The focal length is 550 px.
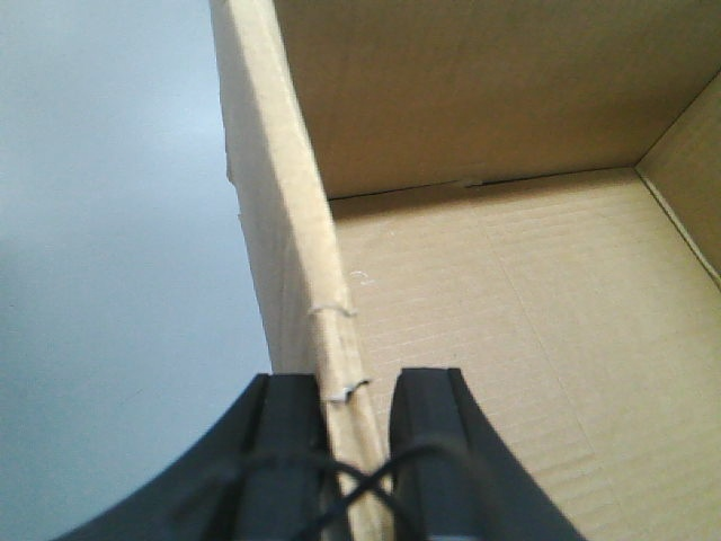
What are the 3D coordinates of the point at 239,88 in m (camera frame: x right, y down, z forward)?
(-0.026, -0.038, 0.135)

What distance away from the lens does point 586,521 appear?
276 millimetres

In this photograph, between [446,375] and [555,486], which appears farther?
[555,486]

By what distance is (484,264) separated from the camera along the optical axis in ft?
1.134

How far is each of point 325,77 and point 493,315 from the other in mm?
167

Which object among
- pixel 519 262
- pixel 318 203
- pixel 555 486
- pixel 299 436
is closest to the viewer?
pixel 299 436

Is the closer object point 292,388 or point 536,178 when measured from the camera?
point 292,388

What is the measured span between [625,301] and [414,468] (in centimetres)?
31.6

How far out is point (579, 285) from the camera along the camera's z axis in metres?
0.350

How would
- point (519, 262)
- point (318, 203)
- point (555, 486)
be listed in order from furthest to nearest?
point (519, 262) > point (555, 486) > point (318, 203)

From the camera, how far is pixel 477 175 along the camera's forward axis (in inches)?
14.58

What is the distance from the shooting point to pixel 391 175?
34.6cm

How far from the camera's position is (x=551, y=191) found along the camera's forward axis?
15.29 inches

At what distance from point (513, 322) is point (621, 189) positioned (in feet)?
0.493

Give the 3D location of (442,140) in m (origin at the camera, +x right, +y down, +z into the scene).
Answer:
(0.056, -0.063, 0.330)

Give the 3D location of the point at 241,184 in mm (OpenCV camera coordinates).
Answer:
(-38, -22, 199)

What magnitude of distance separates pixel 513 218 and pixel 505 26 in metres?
0.139

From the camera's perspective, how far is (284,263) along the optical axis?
0.120 m

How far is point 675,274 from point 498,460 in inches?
13.57

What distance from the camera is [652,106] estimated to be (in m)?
0.354

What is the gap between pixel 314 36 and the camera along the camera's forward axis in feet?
0.791

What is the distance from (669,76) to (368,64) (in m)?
0.195

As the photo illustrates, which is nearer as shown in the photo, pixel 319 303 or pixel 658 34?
pixel 319 303
